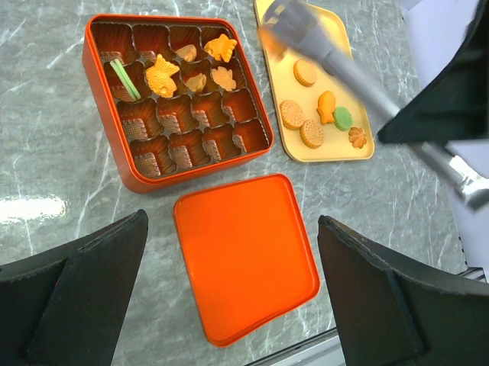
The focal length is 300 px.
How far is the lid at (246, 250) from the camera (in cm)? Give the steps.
Actual size ≈ 18.6 cm
Endpoints: (228, 184), (266, 322)
Size in pixels = √((266 − 228)² + (322 − 184)²) = 143 px
Depth = focal length × actual size ÷ size in pixels = 300 × 18.6 ÷ 143 = 39.0 cm
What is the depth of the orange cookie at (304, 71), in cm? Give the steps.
Actual size ≈ 4.8 cm
Endpoints: (295, 62), (314, 82)
Size in pixels = √((314 − 295)² + (82 − 62)²) = 28 px
Depth = focal length × actual size ÷ size in pixels = 300 × 4.8 ÷ 28 = 51.4 cm
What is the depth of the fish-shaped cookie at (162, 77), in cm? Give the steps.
Actual size ≈ 3.8 cm
Endpoints: (153, 91), (172, 63)
Size in pixels = √((172 − 153)² + (91 − 63)²) = 34 px
Depth = focal length × actual size ÷ size in pixels = 300 × 3.8 ÷ 34 = 33.5 cm
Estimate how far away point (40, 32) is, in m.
0.32
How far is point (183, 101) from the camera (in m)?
0.36
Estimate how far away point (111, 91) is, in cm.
32.3
